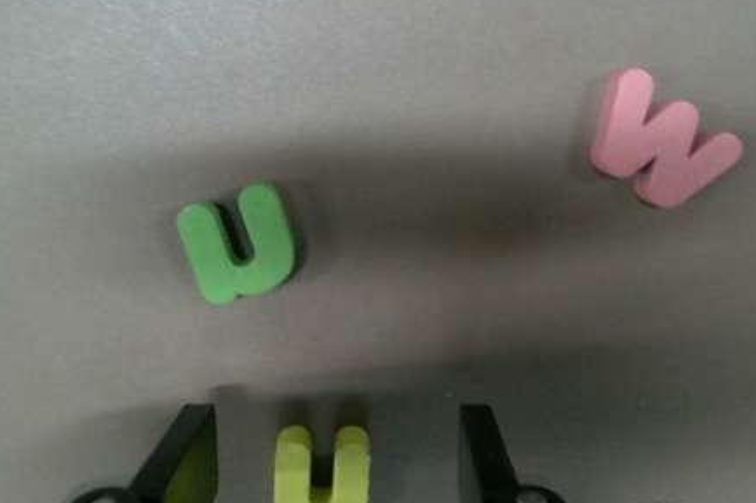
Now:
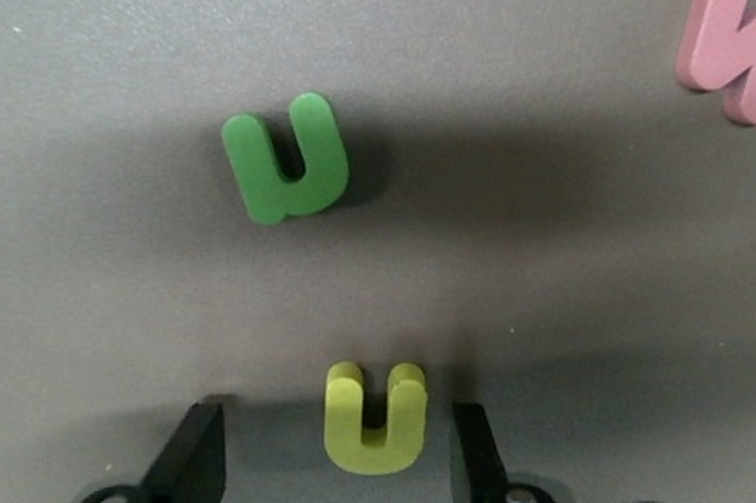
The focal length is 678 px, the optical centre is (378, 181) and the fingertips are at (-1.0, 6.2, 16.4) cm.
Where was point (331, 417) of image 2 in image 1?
[280, 478]
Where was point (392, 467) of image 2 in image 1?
out of view
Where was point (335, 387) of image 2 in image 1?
[283, 450]
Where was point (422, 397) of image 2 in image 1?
[365, 459]
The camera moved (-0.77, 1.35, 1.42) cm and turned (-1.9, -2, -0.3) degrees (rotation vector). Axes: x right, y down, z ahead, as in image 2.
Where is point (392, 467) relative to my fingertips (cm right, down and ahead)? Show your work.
Match in image 1: out of view, so can't triangulate
Depth by eye: about 15.4 cm
Right of the camera = (x - centre x) * depth / focal length = (392 - 378) * 15.4 / 678 = 0.3 cm
Down from the camera = (y - centre y) * depth / focal length = (467 - 181) * 15.4 / 678 = 6.5 cm
Offset = (right, down, depth) - fingertips = (0.3, 6.5, 15.4) - (-1.0, 6.2, 16.4) = (1.3, 0.3, -1.0) cm
Between the fingers? yes
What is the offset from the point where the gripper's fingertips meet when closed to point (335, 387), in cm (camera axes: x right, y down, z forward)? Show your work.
Match in image 1: (283, 450)
Lens distortion: small
Corrected for the turn = (283, 450) rotated by (1.9, 2, 0.3) degrees = (307, 423)
Disparity in y = 423 - 387 = 36 px
Pixels from centre = 423 - 181 = 242 px
Depth = (focal length * move down - pixels from centre * move ahead) / disparity = (678 * 1.35 - 242 * 1.42) / 36 = (915.3 - 343.64) / 36 = 571.66 / 36 = 15.9 cm
Right of the camera = (x - centre x) * depth / focal length = (335 - 378) * 15.9 / 678 = -1.0 cm
Down from the camera = (y - centre y) * depth / focal length = (387 - 181) * 15.9 / 678 = 4.8 cm
Offset = (right, down, depth) - fingertips = (-1.0, 4.8, 15.9) - (-1.0, 6.2, 16.4) = (0.0, -1.4, -0.5) cm
Between the fingers? maybe
